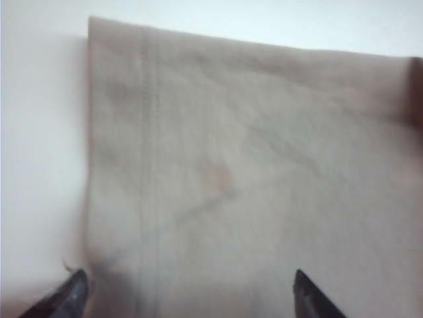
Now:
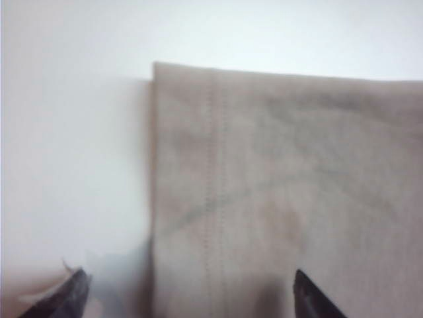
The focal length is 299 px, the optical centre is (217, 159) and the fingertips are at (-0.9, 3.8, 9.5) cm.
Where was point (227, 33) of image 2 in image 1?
out of view
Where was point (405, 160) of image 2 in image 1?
[328, 123]
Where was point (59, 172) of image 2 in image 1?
out of view
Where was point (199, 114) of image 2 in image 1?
[133, 67]
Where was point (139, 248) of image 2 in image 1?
[75, 197]
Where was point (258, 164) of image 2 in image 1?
[192, 120]
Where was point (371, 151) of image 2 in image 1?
[297, 113]
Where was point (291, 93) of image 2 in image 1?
[221, 54]
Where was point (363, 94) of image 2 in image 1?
[288, 60]
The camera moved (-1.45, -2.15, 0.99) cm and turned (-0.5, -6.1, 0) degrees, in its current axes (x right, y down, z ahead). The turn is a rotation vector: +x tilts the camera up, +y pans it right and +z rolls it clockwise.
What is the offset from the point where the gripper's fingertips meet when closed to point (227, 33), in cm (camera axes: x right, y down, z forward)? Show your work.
Match in image 1: out of view, so can't triangulate
Depth ≈ 12.9 cm
Right of the camera = (x − centre x) × depth / focal length = (227 − 217) × 12.9 / 299 = 0.4 cm
Down from the camera = (y − centre y) × depth / focal length = (33 − 159) × 12.9 / 299 = -5.4 cm
From the fingertips = (right, down, depth) − fingertips = (0.4, -5.4, 12.9) − (-0.9, 3.8, 9.5) = (1.3, -9.2, 3.4) cm
Between the fingers? no
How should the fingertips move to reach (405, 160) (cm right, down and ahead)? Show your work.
Match in image 1: (328, 123)
Lens distortion: small
Without the rotation = (328, 123) rotated by (0.5, 6.1, 0) degrees = (366, 119)
Disparity in y = 119 − 160 = -41 px
Pixels from centre = 119 − 159 = -40 px
Depth = (focal length × move down − pixels from centre × move ahead) / disparity = (299 × (-2.15) − (-40) × 0.99) / (-41) = (-642.85 − (-39.6)) / (-41) = -603.25 / (-41) = 14.7 cm
Right of the camera = (x − centre x) × depth / focal length = (405 − 217) × 14.7 / 299 = 9.2 cm
Down from the camera = (y − centre y) × depth / focal length = (160 − 159) × 14.7 / 299 = 0.0 cm
From the fingertips = (right, down, depth) − fingertips = (9.2, 0.0, 14.7) − (-0.9, 3.8, 9.5) = (10.1, -3.8, 5.2) cm
Between the fingers? no
